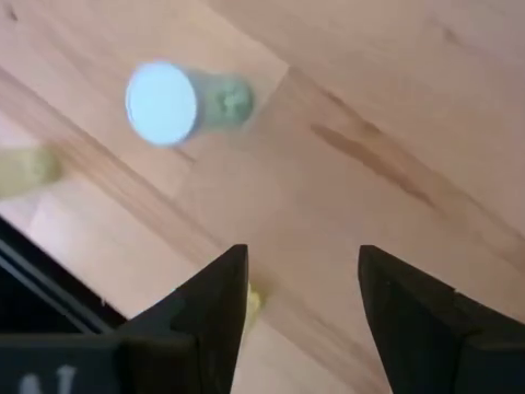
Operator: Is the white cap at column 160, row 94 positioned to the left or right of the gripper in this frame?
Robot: My answer: left.
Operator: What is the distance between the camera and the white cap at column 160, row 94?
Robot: 11.4 centimetres, roughly.
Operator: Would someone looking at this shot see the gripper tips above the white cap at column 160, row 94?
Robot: No.
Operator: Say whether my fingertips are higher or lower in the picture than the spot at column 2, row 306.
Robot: The fingertips are higher in the picture.
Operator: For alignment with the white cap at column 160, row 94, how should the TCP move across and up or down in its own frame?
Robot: Move 4.7 centimetres to the left and 4.7 centimetres up.
